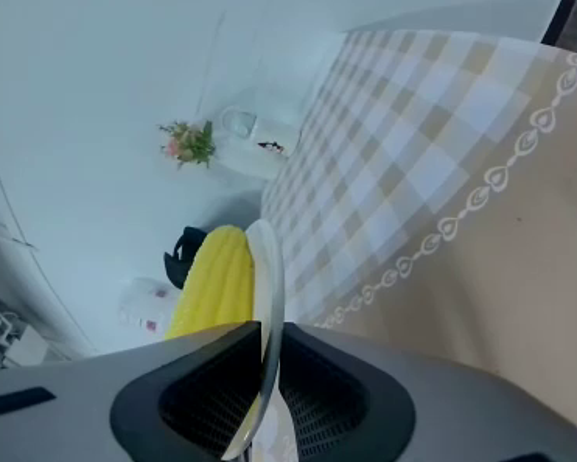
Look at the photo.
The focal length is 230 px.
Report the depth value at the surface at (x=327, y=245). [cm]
28 cm
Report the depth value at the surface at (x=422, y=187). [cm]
17 cm
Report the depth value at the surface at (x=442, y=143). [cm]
16 cm
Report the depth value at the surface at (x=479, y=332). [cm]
11 cm
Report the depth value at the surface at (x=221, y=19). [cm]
47 cm
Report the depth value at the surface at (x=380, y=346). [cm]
9 cm
